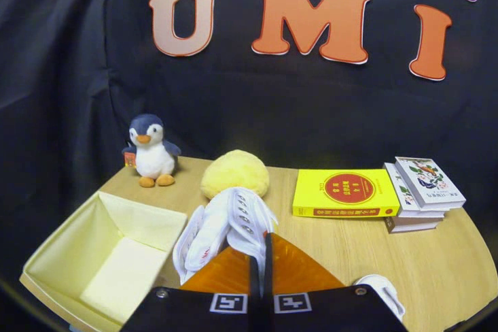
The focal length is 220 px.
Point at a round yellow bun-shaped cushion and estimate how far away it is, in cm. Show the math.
Location: (236, 170)
Edge pixels: (203, 175), (267, 172)
Size in pixels = sqrt((267 - 203)^2 + (175 - 172)^2) = 64 px
Real size ≈ 15.2 cm
Distance = focal length * real size / size in pixels = 220 * 15.2 / 64 = 52.2 cm
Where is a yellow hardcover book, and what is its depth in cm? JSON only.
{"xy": [336, 192], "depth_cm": 51.6}
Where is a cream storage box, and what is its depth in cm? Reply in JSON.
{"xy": [119, 241], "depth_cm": 35.8}
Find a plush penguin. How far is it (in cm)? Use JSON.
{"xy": [155, 152], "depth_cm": 56.8}
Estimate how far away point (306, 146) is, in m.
0.766
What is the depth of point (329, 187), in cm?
54.1
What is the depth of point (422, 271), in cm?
30.2
